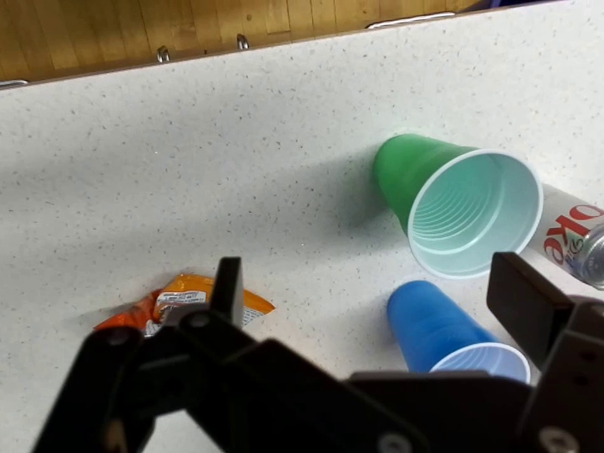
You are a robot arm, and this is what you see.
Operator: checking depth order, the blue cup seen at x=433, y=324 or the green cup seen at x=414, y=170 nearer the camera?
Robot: The green cup
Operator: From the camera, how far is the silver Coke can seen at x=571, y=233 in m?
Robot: About 0.370 m
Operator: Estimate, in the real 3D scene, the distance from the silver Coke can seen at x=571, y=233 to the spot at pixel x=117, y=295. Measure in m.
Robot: About 0.381 m
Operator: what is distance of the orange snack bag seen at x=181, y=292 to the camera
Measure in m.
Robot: About 0.373 m
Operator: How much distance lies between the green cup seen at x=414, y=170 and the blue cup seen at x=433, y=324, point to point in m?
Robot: About 0.142 m
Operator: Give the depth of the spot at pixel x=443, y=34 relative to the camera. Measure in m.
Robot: About 0.373 m
